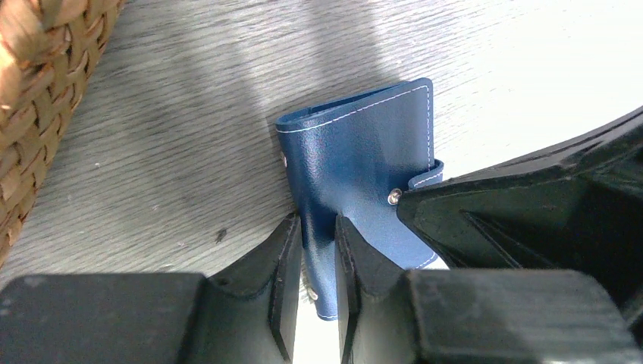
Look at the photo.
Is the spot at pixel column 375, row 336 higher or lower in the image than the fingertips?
lower

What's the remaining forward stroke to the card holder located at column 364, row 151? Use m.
0.017 m

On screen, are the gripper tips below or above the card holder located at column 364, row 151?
below

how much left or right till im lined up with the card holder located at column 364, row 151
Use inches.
0.8 in right

